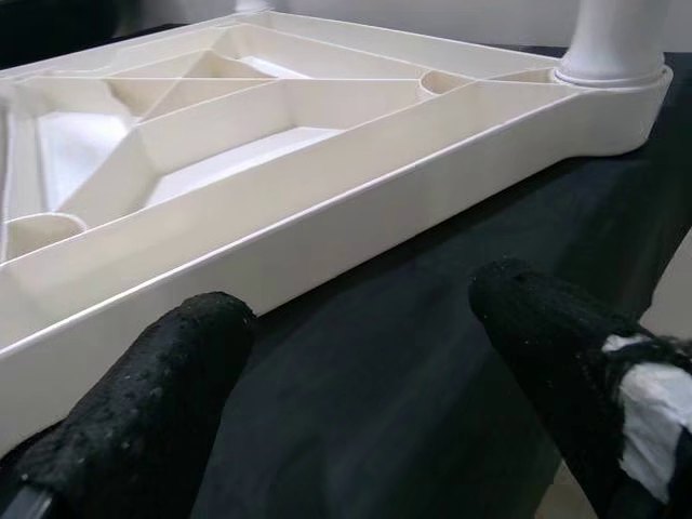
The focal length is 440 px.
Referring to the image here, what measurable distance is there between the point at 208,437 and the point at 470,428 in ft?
0.286

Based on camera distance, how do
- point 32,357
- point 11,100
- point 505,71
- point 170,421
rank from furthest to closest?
point 11,100
point 505,71
point 32,357
point 170,421

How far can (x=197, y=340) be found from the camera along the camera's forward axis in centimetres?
7.6

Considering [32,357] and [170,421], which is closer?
[170,421]

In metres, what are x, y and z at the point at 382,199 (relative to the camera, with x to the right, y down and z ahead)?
(0.012, -0.023, 0.172)

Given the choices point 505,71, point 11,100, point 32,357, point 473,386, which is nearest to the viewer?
point 32,357

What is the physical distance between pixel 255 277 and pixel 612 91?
0.592 feet

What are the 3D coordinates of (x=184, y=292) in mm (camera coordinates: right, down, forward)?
(-52, 10, 138)

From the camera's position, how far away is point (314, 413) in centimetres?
14.0

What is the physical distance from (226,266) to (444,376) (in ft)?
0.265

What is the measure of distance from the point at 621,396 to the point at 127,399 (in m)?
0.066

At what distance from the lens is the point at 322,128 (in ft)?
0.999

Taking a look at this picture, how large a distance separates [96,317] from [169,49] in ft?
1.473

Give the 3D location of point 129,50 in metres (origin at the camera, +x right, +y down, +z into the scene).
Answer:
(-0.241, -0.226, 0.475)

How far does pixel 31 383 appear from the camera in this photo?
12.2cm

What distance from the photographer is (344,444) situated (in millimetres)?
131

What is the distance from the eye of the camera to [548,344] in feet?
0.237

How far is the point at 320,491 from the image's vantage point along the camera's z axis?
12.1 cm

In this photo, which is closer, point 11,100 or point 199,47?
point 11,100

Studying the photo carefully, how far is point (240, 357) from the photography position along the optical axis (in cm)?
9.1

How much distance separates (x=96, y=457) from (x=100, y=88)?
417 mm

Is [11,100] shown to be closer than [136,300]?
No

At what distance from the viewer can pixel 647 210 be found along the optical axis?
0.676 feet
